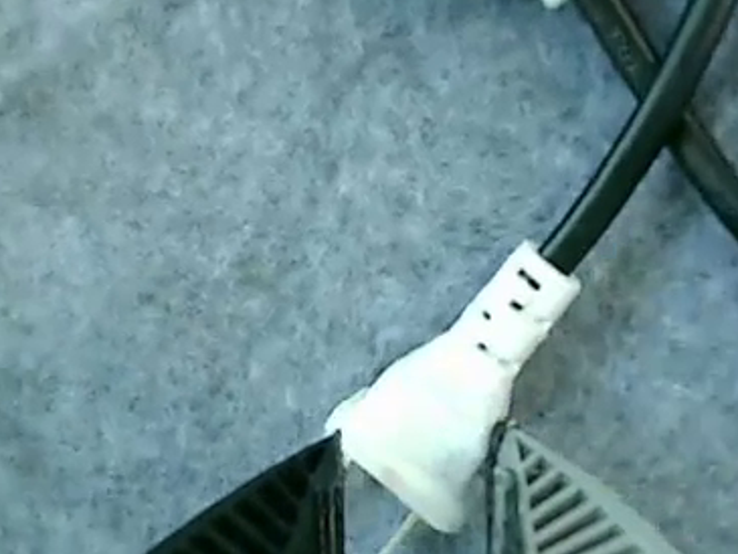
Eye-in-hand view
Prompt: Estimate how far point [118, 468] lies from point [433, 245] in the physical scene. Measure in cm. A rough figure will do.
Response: 7 centimetres.

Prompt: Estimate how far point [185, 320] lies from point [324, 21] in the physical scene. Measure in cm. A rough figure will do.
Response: 5 centimetres.

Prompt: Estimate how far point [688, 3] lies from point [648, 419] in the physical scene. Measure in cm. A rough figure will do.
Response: 6 centimetres.

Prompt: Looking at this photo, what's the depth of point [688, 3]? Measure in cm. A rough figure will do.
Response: 11 centimetres.

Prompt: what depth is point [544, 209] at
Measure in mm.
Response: 129 millimetres.

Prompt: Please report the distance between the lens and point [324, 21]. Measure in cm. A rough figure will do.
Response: 13 centimetres.

